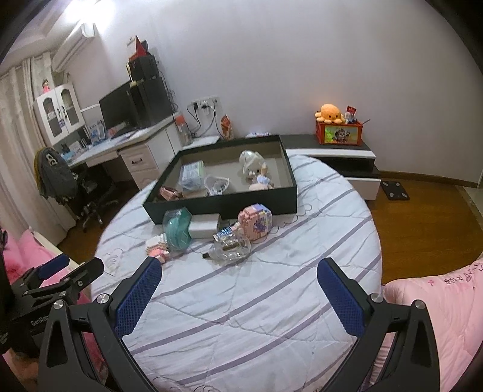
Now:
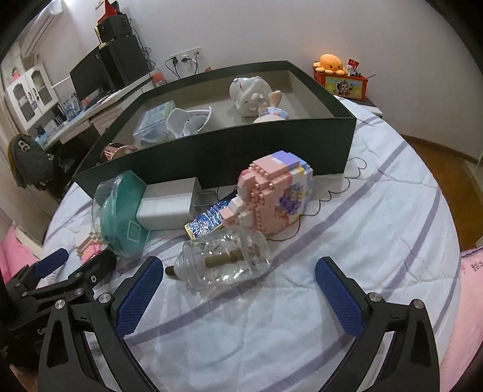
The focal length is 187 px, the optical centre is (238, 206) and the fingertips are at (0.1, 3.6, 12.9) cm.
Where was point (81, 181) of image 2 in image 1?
[147, 208]
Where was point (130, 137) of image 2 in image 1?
[176, 184]
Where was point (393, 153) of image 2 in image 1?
[333, 200]
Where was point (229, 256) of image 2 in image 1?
[234, 245]
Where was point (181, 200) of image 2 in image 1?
[212, 223]
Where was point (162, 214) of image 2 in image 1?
[202, 229]
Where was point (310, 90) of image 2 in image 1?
[286, 162]
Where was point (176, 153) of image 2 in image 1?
[209, 201]
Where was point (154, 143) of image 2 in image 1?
[191, 191]
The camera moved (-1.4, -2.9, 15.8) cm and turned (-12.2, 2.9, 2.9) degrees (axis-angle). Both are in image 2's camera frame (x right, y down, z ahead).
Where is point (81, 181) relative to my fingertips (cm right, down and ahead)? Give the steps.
Same point in image 1: (147, 208)
Lens distortion: too large to triangulate
Estimated depth ≈ 14.8 cm
Right of the camera ≈ -17.1 cm
Down from the camera ≈ -2.8 cm
Offset = (right, down, depth) - fingertips = (-17.1, -2.8, 14.8) - (0.1, 3.6, 12.9) = (-17.2, -6.4, 1.9) cm
Between the fingers? no
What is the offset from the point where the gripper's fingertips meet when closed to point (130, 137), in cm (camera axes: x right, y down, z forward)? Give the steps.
Same point in image 1: (176, 184)
Lens distortion: too large to triangulate
Estimated depth ≈ 25.2 cm
Right of the camera ≈ -17.5 cm
Down from the camera ≈ -11.4 cm
Offset = (right, down, depth) - fingertips = (-17.5, -11.4, 25.2) - (0.1, 3.6, 12.9) = (-17.6, -15.0, 12.3) cm
Between the fingers? no
